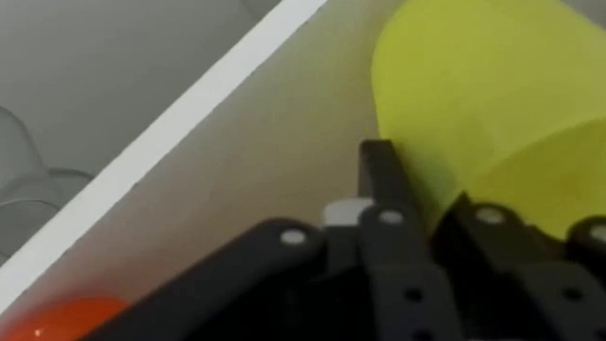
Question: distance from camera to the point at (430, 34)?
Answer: 7.3 in

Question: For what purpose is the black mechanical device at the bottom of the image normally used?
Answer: Gripping and holding objects.

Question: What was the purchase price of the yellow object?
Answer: The price cannot be determined from the image.

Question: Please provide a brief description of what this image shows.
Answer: The image shows a close-up view of a black robotic gripper beside a yellow, cup-like object, with a shiny orange-red object partly visible at the lower left and a white strip running diagonally across a pale background.

